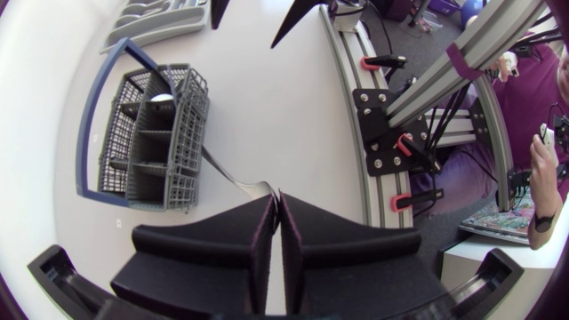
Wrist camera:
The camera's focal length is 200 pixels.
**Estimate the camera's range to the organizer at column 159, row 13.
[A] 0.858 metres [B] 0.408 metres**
B

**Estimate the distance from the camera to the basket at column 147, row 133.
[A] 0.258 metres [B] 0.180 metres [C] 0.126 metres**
A

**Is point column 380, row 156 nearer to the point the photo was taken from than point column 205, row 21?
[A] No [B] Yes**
B

